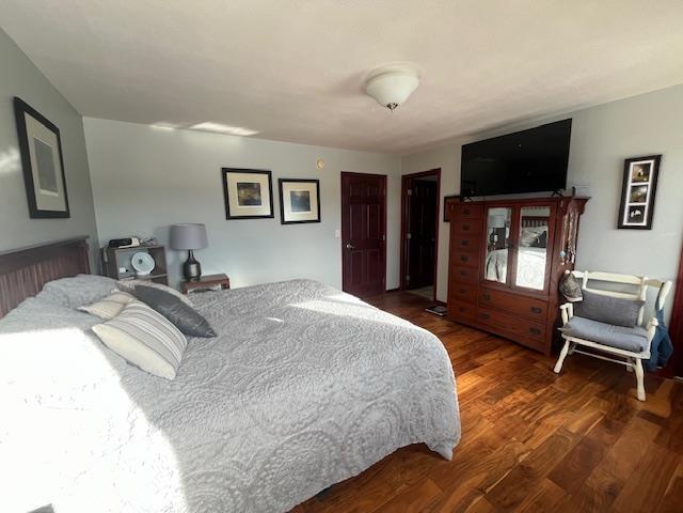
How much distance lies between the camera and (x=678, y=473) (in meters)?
1.57

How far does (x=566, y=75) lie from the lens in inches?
81.2

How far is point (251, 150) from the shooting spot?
3.65 metres

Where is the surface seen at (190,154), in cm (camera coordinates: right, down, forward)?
(-173, -117, 332)

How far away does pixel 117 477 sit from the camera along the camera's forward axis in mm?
857

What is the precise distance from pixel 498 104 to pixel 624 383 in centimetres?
258

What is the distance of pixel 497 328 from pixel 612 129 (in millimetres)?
2150

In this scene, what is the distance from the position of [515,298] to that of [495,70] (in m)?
2.15

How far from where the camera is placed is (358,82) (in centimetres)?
212

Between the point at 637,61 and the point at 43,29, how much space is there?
349cm

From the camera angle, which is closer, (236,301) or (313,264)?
(236,301)

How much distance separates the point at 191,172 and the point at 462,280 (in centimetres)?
347

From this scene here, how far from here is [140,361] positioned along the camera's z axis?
45.5 inches

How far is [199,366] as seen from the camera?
1.31 m

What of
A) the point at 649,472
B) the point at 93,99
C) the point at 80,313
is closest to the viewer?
the point at 80,313

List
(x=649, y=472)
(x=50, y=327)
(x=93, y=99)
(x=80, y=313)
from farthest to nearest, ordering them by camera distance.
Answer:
1. (x=93, y=99)
2. (x=649, y=472)
3. (x=80, y=313)
4. (x=50, y=327)

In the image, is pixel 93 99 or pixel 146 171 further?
pixel 146 171

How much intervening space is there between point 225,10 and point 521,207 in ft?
9.49

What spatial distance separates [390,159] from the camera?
479 cm

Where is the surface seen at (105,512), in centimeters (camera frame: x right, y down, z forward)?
(-67, 73, 82)

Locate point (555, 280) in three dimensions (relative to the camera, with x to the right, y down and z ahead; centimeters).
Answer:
(201, 23, 271)

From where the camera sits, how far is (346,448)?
1325 mm

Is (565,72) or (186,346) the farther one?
(565,72)
